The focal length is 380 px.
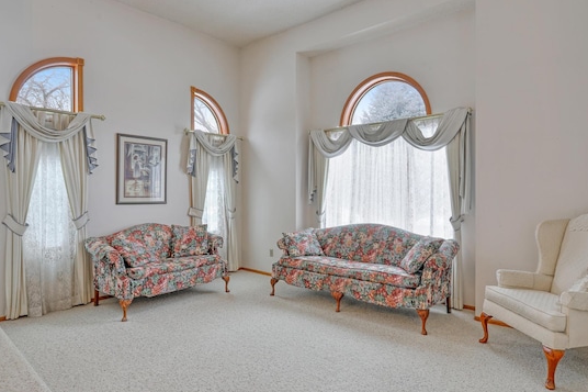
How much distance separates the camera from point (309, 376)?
8.93 feet

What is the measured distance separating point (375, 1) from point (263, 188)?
319cm

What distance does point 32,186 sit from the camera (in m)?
4.15

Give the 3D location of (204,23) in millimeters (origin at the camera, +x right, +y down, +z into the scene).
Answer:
(-1334, -2581, 5684)

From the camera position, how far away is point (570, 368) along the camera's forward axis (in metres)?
2.77

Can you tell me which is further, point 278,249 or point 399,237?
point 278,249

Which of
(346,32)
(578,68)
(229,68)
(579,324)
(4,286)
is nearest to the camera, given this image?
(579,324)

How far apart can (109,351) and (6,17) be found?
12.0 feet

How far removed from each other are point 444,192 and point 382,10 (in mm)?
2428

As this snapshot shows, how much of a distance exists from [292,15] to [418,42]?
73.1 inches

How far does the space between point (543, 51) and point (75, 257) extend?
5440 millimetres

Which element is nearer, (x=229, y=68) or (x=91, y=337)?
(x=91, y=337)

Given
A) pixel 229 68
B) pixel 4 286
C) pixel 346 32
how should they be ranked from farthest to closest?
pixel 229 68, pixel 346 32, pixel 4 286

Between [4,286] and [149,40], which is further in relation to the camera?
[149,40]

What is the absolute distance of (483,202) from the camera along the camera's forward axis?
385 cm

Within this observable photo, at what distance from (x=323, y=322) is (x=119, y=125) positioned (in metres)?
3.58

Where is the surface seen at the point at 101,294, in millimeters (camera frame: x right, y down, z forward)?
(-2385, 1225, 4766)

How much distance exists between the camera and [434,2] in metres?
4.24

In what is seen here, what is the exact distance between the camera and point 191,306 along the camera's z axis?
4446 mm

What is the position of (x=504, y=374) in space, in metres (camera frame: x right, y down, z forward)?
(1.52, 1.29, 2.68)

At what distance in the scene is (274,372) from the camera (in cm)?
278

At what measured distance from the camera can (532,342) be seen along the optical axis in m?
3.26

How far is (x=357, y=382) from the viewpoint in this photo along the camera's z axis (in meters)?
2.62
